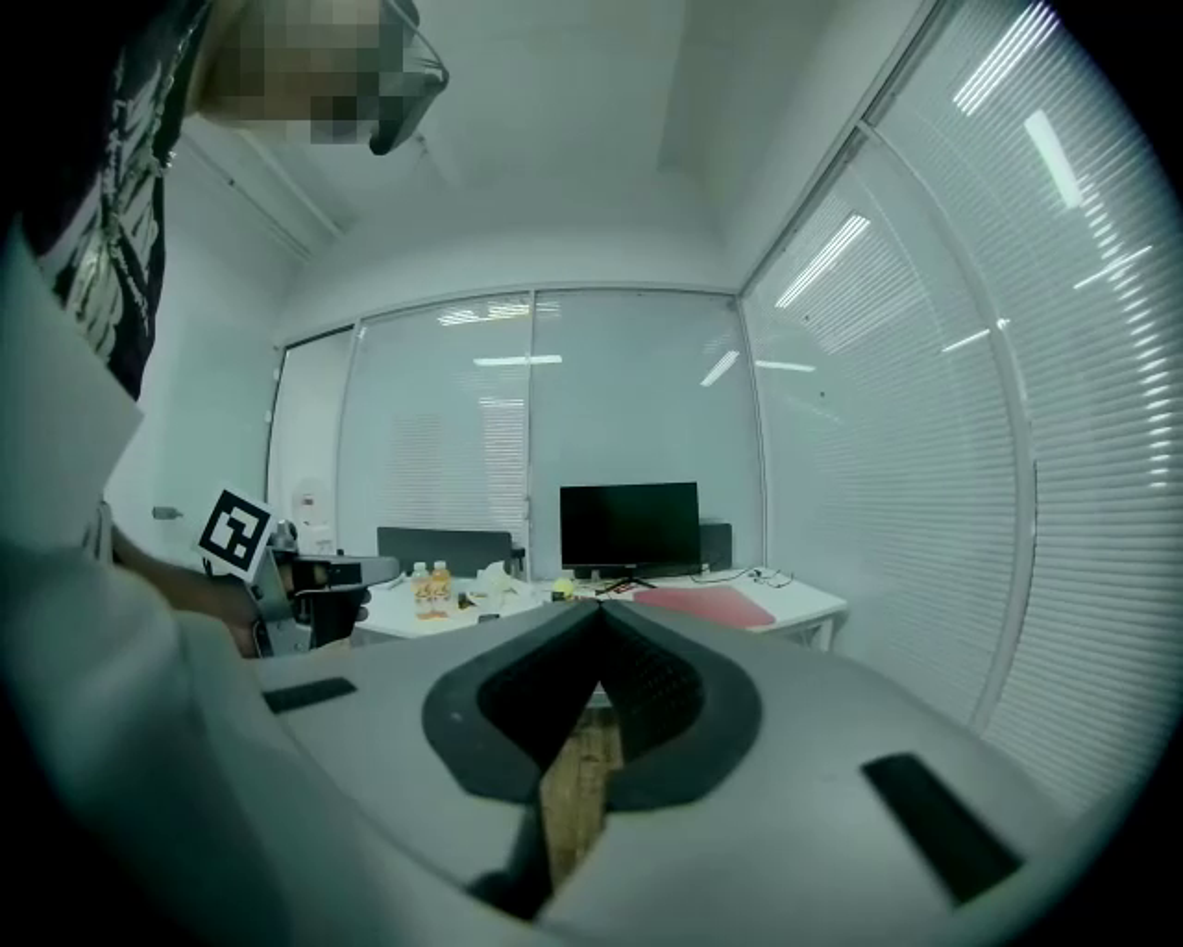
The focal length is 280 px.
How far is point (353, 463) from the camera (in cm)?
140.3
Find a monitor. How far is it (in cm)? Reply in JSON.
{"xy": [629, 524], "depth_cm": 120.3}
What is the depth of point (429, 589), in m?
0.846
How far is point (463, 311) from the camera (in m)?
1.492
